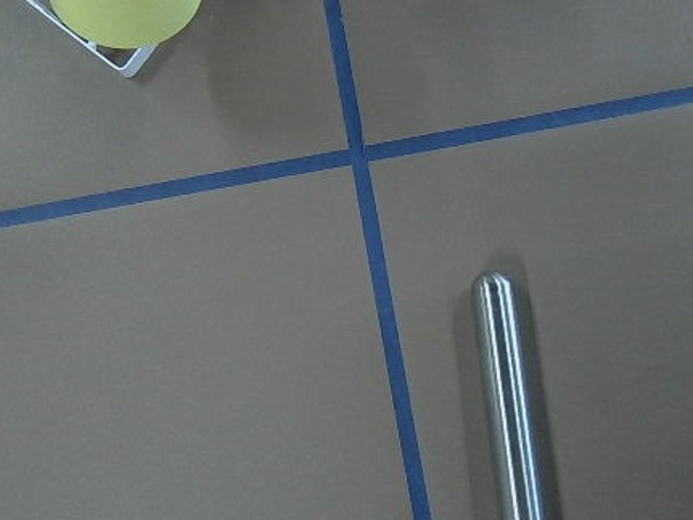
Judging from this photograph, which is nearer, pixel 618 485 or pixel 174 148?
pixel 618 485

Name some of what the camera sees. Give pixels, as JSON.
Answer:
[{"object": "wire rack", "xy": [60, 26]}]

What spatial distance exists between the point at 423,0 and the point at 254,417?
26.6 cm

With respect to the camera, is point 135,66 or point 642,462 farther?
point 135,66

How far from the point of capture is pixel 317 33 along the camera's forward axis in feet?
1.47

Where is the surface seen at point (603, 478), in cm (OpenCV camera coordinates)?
(14.5, 12.3, 42.0)

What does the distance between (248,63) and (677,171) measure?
261 millimetres

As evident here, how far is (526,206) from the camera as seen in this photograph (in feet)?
1.42

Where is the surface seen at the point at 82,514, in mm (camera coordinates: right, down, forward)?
(-152, 147, 437)

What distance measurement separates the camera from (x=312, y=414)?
433 millimetres

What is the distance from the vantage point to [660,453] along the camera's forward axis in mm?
419

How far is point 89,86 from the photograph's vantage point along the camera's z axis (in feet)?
1.49

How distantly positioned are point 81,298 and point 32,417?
74 mm

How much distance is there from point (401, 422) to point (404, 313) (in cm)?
6.2

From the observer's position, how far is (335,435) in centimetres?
43.1

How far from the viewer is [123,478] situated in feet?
1.44

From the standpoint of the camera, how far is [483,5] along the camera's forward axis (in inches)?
17.45
